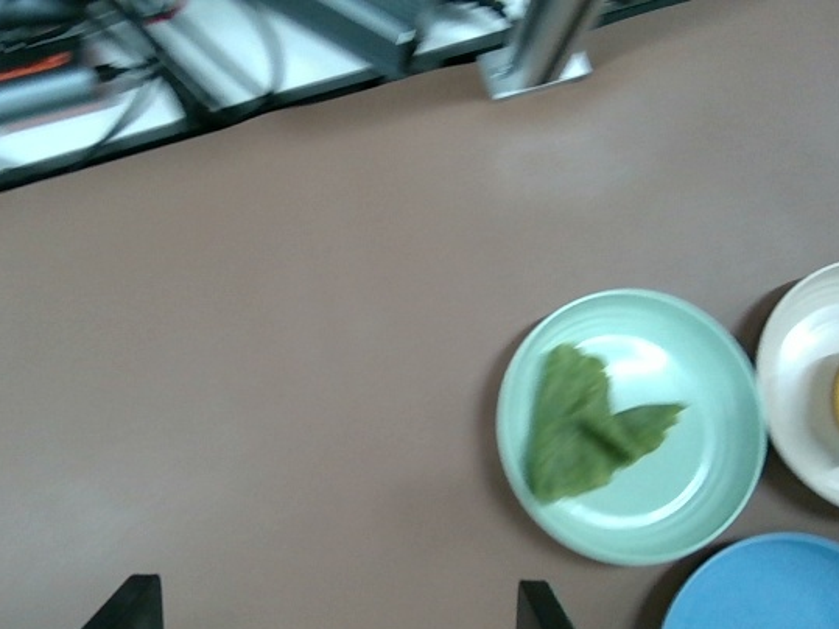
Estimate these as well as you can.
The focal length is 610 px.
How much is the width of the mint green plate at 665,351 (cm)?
20cm
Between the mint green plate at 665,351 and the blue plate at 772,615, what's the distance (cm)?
It's about 21cm.
